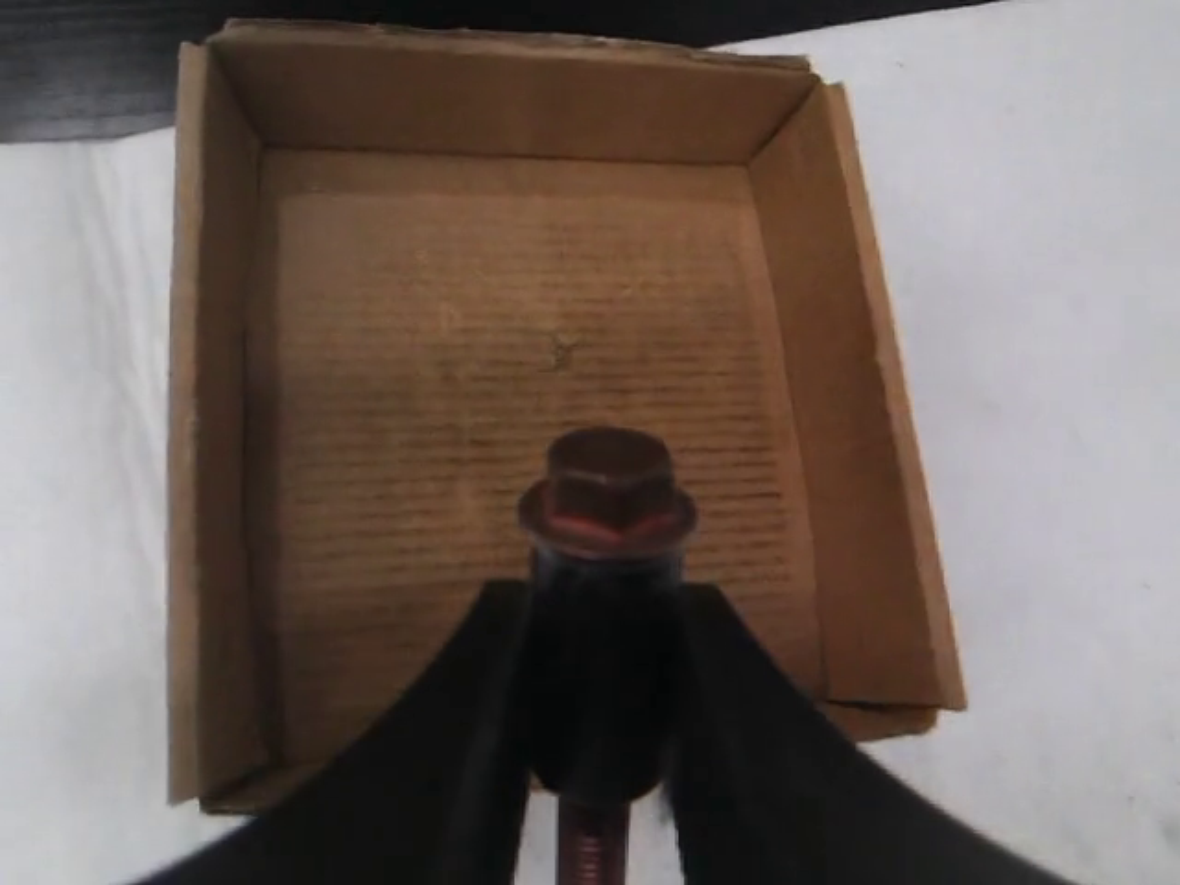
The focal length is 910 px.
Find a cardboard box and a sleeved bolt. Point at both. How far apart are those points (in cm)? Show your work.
Cardboard box: pixel (218, 369), depth ≈ 19.2 cm
Sleeved bolt: pixel (607, 495), depth ≈ 9.7 cm
Offset across the image ≈ 8.2 cm
Depth offset = 19.2 - 9.7 = 9.5 cm
Total distance = sqrt(offset across the image^2 + depth offset^2) = sqrt(8.2^2 + 9.5^2) = 12.5 cm
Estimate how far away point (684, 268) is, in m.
0.24
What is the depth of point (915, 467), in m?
0.20
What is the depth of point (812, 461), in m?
0.23
